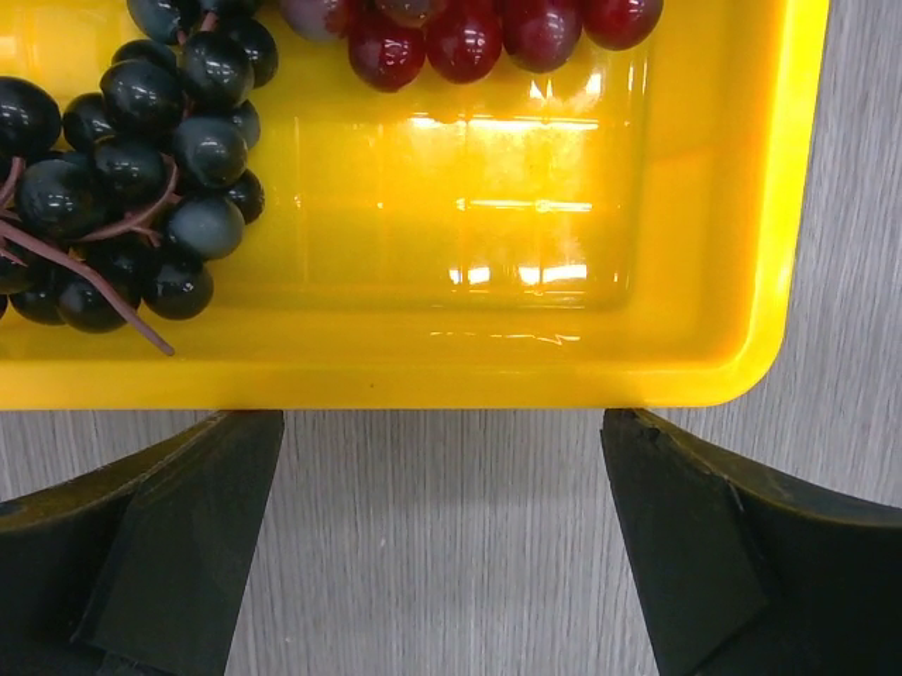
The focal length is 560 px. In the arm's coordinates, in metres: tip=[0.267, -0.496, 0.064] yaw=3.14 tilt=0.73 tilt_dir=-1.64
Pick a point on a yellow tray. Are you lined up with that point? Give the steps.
Yellow tray: at (424, 378)
Going straight down, the gripper lands at: (434, 378)
Error right in the picture: about -0.005 m
Error up in the picture: about 0.013 m
Picture right, in the arm's axes = (cos(yaw), sin(yaw)) = (cos(3.14), sin(3.14)) = (-1.000, 0.002)
Picture up, in the arm's axes = (-sin(yaw), cos(yaw)) = (-0.002, -1.000)
Move = error right * picture right + error up * picture up = -0.005 * (-1.000, 0.002) + 0.013 * (-0.002, -1.000) = (0.005, -0.013) m
Target = tip + move = (0.267, -0.496) + (0.005, -0.013) = (0.272, -0.509) m
Length of the move = sqrt(0.005^2 + (-0.013)^2) = 0.014 m
Lined up (within 0.02 m)? 0.014 < 0.02, so yes
